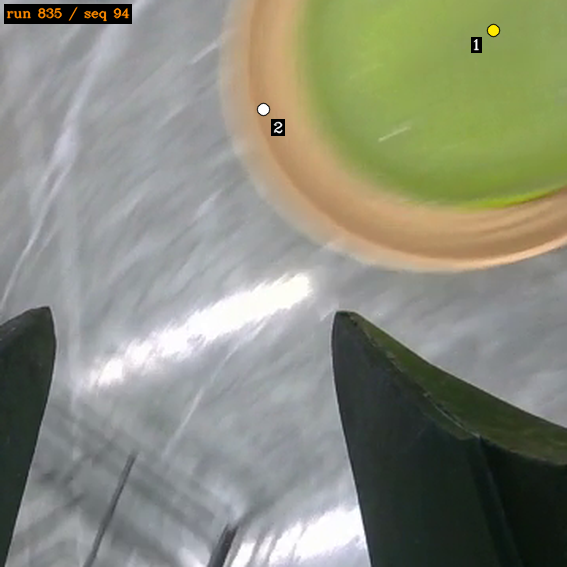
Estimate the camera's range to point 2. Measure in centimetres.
30.7
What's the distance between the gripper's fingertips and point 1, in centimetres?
19.5
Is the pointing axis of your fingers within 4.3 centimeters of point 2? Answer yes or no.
no
